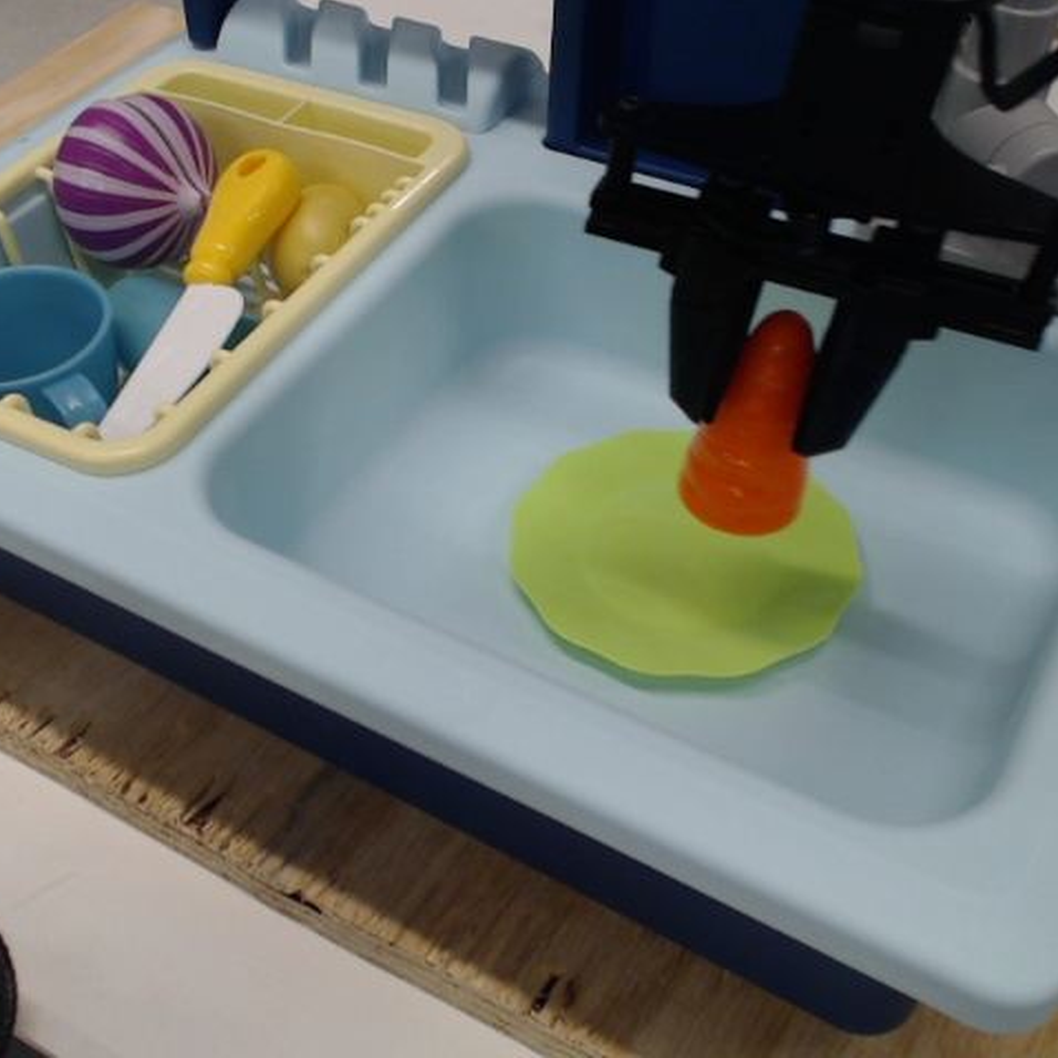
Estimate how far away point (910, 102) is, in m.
0.252
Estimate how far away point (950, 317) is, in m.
0.284
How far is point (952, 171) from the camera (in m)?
0.279
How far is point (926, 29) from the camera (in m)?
0.243
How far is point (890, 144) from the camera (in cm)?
25.9
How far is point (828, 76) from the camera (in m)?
0.255
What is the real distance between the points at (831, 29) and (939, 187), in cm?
4.4
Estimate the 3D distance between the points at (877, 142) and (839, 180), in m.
0.011
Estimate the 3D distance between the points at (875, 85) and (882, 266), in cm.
4.4
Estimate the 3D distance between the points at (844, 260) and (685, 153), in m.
0.041
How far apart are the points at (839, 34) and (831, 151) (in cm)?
2.3
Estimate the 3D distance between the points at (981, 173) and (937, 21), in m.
0.047
